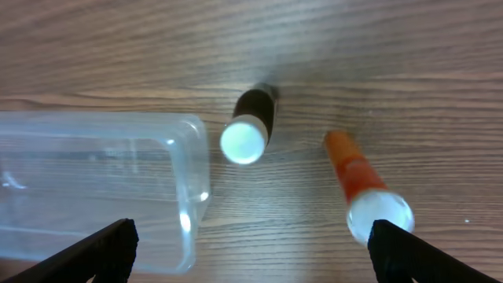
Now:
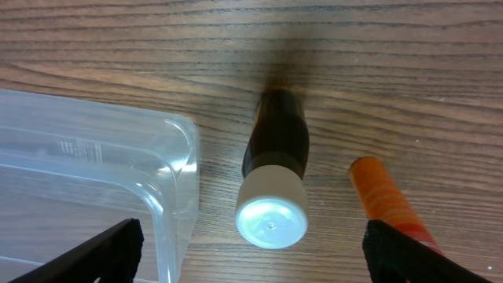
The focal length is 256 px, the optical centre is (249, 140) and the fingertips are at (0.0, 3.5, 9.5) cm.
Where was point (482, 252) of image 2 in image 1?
[454, 206]
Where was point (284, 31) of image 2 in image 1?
[256, 45]
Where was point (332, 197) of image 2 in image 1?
[316, 169]
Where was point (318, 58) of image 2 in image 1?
[282, 59]
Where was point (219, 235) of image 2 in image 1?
[230, 216]
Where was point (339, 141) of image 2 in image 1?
[310, 119]
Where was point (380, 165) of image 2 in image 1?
[344, 134]
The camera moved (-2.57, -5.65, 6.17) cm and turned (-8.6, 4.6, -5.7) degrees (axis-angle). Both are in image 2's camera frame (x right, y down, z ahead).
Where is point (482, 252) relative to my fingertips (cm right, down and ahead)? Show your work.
Match in image 1: (454, 206)
Lens distortion: small
Without the rotation = (454, 206) rotated by (8.6, -4.6, 5.7) degrees = (412, 181)
Shift in y = 181 − 252 = -71 px
Pixels from centre = 181 − 140 = 41 px
Depth = (focal length × move down − pixels from centre × move ahead) ÷ shift = (256 × (-5.65) − 41 × 6.17) ÷ (-71) = (-1446.4 − 252.97) ÷ (-71) = -1699.37 ÷ (-71) = 23.9 cm
Right of the camera ≈ 22.0 cm
Down from the camera ≈ 10.6 cm
Offset = (right, down, depth) − fingertips = (22.0, 10.6, 23.9) − (0.0, 3.5, 9.5) = (22.0, 7.1, 14.4) cm
Would closing now pinch that exact spot? no
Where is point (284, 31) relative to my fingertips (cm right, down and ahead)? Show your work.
Match in image 1: (256, 45)
Lens distortion: small
Without the rotation = (256, 45) rotated by (8.6, -4.6, 5.7) degrees = (247, -1)
Shift in x = 247 − 284 = -37 px
Pixels from centre = 247 − 249 = -2 px
Depth = (focal length × move right − pixels from centre × move ahead) ÷ shift = (256 × (-2.57) − (-2) × 6.17) ÷ (-37) = (-657.92 − (-12.34)) ÷ (-37) = -645.58 ÷ (-37) = 17.4 cm
Right of the camera = (x − centre x) × depth ÷ focal length = (284 − 249) × 17.4 ÷ 256 = 2.4 cm
Down from the camera = (y − centre y) × depth ÷ focal length = (31 − 140) × 17.4 ÷ 256 = -7.4 cm
Offset = (right, down, depth) − fingertips = (2.4, -7.4, 17.4) − (0.0, 3.5, 9.5) = (2.4, -10.9, 7.9) cm
Would closing now pinch that exact spot? no
